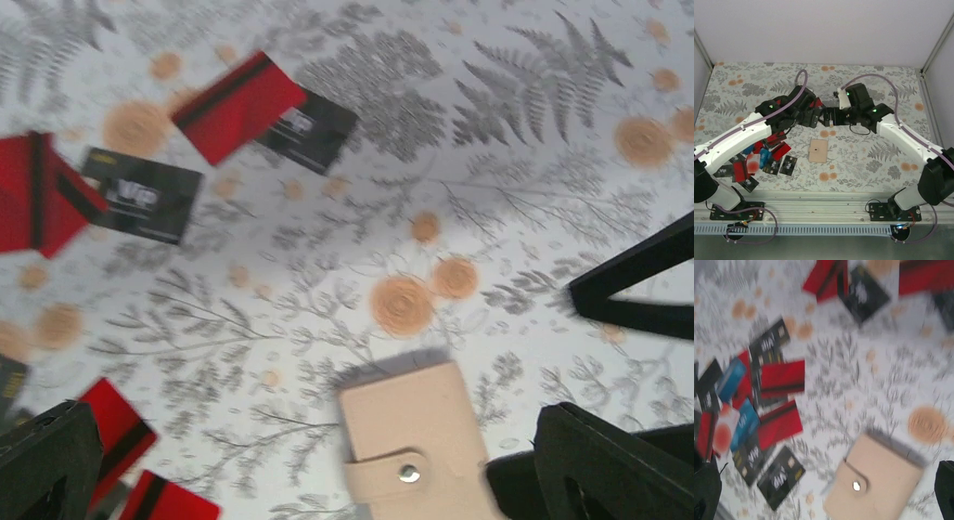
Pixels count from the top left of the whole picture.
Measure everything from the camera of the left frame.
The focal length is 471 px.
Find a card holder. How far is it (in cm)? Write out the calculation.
Location: (412, 440)
Endpoints: (344, 475), (481, 438)
Span in pixels = √((481 - 344)² + (475 - 438)²) = 142 px
Physical span ≈ 8.4 cm
Distance from the camera = focal length · physical span / span in pixels = 471 · 8.4 / 142 = 27.9 cm
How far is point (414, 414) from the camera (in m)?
0.273
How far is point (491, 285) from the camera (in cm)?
30.7
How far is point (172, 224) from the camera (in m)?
0.314
